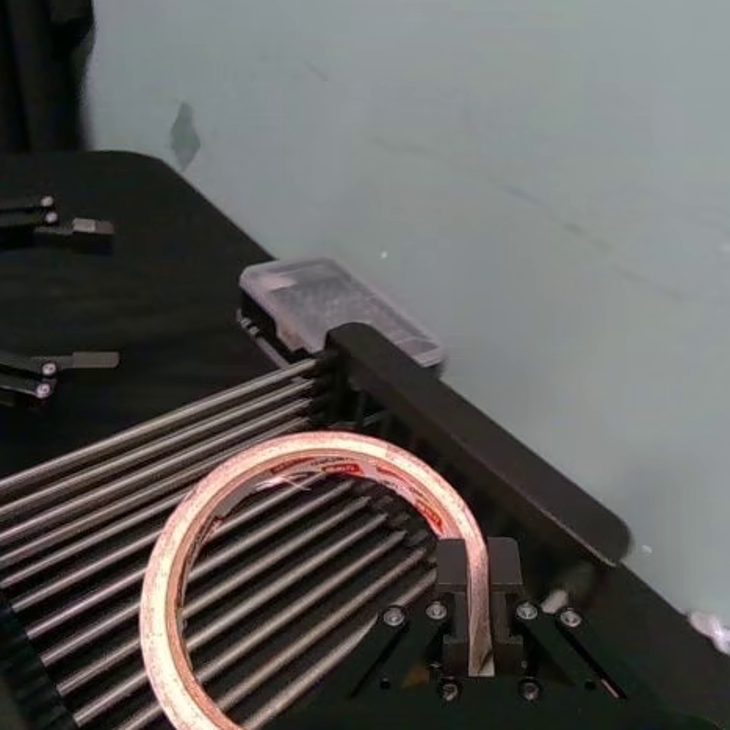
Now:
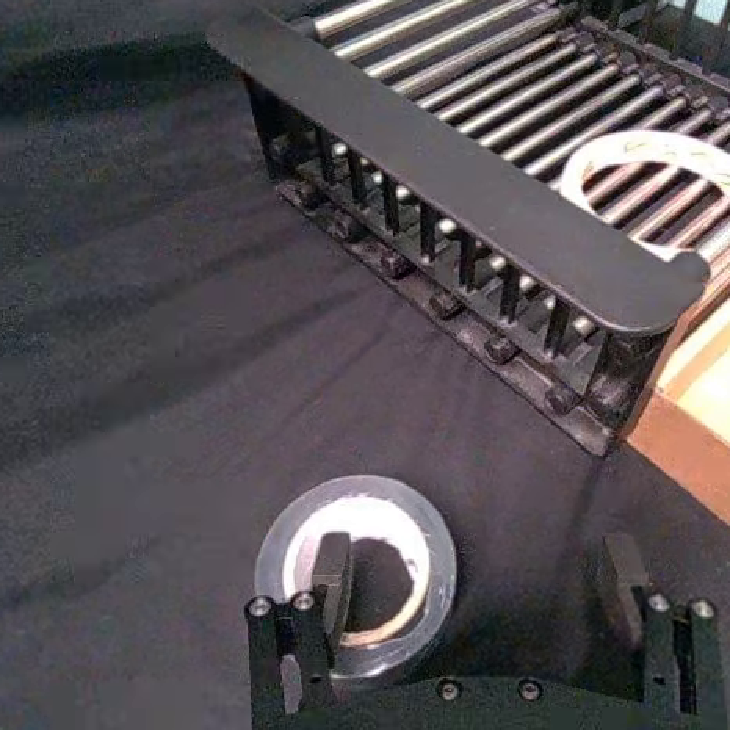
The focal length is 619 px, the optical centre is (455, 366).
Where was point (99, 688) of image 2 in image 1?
out of view
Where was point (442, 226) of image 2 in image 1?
[81, 716]
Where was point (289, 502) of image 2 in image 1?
out of view
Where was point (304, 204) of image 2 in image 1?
out of view
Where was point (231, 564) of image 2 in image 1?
out of view
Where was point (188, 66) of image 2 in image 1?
out of view
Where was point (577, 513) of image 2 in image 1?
out of view
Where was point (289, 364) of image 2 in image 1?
out of view
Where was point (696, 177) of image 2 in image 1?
hidden
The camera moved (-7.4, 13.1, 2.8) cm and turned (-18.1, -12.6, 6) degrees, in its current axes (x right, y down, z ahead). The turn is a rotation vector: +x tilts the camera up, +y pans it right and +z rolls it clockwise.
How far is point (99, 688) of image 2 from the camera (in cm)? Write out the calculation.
In image 1: out of view, so can't triangulate
Depth ≈ 18.3 cm
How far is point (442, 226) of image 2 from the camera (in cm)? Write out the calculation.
In image 1: (81, 716)
Lens distortion: small
Without the rotation = (81, 716) rotated by (18.1, 12.6, -6) degrees = (299, 495)
Parallax in y = 495 - 226 = 269 px
Pixels from centre = 495 - 366 = 129 px
Depth = (focal length · move down - pixels from centre · move ahead) / parallax = (619 · 13.1 - 129 · 2.8) / 269 = (8108.9 - 361.2) / 269 = 7747.7 / 269 = 28.8 cm
